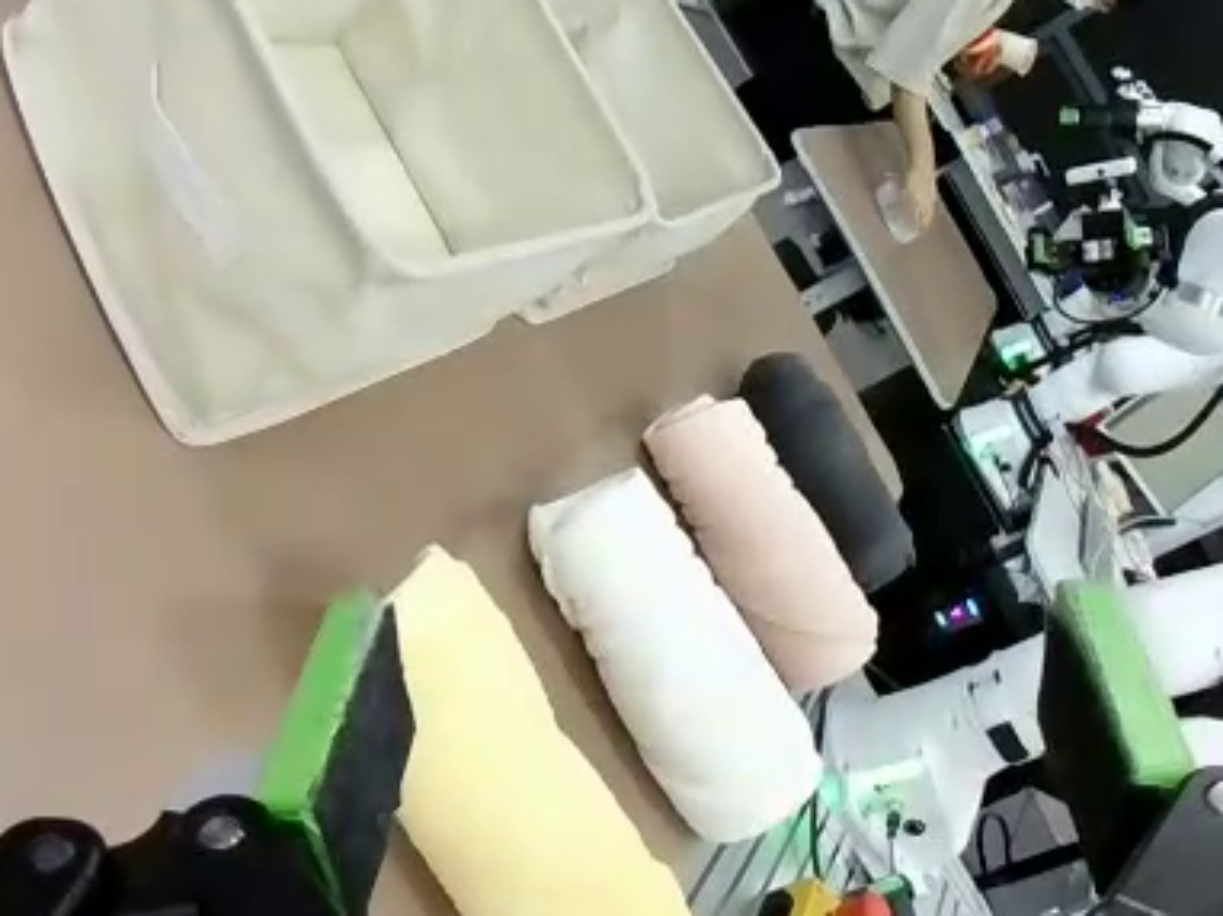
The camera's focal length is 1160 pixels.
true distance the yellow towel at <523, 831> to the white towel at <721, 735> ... 0.172 m.
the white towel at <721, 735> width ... 0.079 m.
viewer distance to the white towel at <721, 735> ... 0.578 m.
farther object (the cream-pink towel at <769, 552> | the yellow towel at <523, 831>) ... The cream-pink towel.
